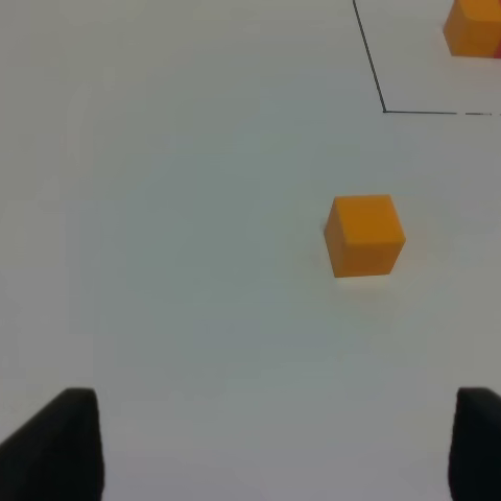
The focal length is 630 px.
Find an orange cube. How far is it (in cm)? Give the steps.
Location: (365, 239)
Edges: (362, 196), (366, 274)
Apparent size = √((366 − 362)² + (274 − 196)²) = 78 px
True size ≈ 5.4 cm
Distance = focal length × true size ÷ apparent size = 630 × 5.4 ÷ 78 = 43.6 cm
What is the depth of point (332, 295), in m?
0.43
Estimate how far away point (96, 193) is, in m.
0.46
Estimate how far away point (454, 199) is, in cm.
49.5
